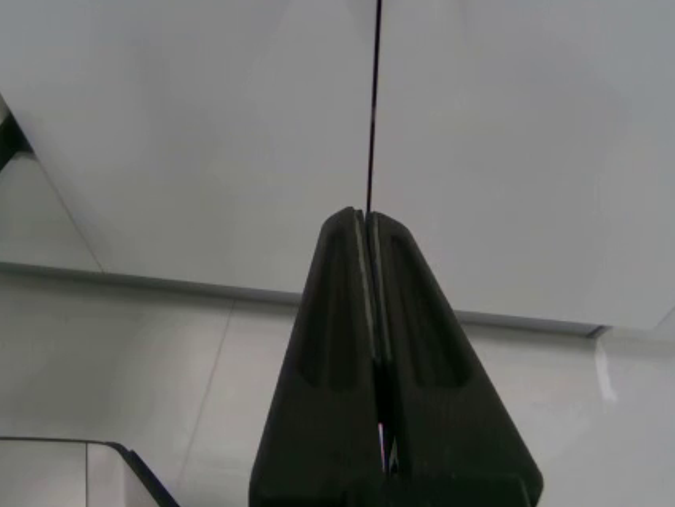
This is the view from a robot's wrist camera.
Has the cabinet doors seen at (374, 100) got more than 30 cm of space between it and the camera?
yes
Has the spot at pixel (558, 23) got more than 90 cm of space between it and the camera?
no
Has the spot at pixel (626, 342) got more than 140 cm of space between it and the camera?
no
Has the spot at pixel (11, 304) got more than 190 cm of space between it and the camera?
no
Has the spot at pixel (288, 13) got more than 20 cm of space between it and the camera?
yes
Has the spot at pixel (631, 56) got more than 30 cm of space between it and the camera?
yes
